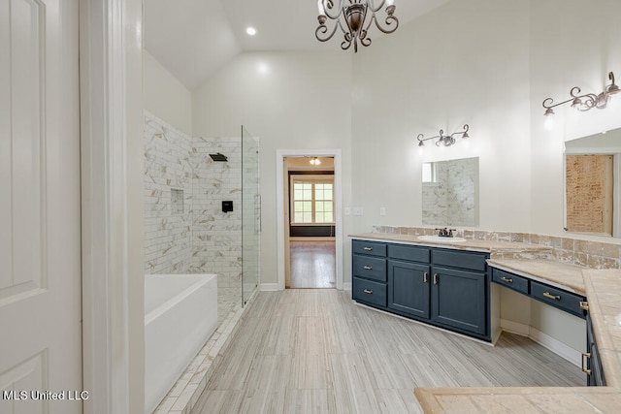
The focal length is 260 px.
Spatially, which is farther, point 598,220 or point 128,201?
point 598,220

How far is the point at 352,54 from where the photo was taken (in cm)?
389

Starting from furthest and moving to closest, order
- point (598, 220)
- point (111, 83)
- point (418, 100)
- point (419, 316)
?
point (418, 100), point (419, 316), point (598, 220), point (111, 83)

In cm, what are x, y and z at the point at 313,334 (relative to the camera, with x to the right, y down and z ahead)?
(3, 124, 256)

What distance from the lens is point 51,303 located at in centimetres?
81

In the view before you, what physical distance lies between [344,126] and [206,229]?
2539 millimetres

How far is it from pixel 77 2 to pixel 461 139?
3.27 metres

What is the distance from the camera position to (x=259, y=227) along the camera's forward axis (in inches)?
154

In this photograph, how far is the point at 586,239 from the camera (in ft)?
6.70

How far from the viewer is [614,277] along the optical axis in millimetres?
1422

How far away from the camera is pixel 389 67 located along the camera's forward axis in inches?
140

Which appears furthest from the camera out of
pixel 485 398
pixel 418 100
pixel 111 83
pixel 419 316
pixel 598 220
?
pixel 418 100

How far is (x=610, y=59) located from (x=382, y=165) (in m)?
2.13

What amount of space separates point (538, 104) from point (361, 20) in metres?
1.99

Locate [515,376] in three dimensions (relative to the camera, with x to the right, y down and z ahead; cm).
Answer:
(149, 123, 191)

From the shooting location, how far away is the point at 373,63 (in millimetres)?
3691

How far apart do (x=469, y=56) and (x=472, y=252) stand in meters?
2.18

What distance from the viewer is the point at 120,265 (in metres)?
0.97

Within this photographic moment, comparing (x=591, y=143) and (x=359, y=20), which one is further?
(x=591, y=143)

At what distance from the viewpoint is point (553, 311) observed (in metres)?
2.26

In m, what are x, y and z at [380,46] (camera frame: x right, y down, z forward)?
(0.96, -2.21, 3.61)

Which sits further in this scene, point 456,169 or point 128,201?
point 456,169

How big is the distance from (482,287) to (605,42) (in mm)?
2060
